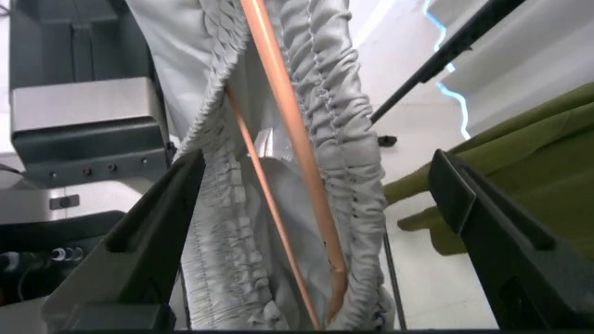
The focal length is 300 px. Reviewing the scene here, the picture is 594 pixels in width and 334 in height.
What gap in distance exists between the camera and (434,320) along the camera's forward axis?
1073mm

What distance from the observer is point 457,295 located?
1.12m

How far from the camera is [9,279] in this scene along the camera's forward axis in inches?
10.25

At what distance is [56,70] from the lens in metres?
0.33

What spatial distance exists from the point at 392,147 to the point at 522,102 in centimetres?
49.1

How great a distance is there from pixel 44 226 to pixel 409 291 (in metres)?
1.09

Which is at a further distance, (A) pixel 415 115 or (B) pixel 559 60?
(A) pixel 415 115

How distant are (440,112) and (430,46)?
1.136 ft

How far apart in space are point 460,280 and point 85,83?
129.5cm

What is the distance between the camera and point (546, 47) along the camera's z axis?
102.4cm

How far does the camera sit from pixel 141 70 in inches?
13.85

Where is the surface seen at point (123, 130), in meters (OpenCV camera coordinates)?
(-0.193, -0.042, 0.332)

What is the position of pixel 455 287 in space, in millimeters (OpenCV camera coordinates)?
(608, 456, 1122)

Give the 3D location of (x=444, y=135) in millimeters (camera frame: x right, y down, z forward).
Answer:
(655, -139, 1306)

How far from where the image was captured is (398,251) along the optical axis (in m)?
1.10

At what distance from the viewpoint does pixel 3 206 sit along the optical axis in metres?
0.28

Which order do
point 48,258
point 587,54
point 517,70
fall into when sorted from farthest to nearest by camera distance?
1. point 517,70
2. point 587,54
3. point 48,258

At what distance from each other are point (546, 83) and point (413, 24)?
0.66 meters

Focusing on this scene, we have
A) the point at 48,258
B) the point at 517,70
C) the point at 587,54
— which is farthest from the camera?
the point at 517,70

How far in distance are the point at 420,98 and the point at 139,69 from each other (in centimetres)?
125.1

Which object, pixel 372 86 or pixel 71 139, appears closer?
pixel 71 139

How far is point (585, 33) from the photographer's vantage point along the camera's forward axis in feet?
2.99

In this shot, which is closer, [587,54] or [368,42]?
[587,54]
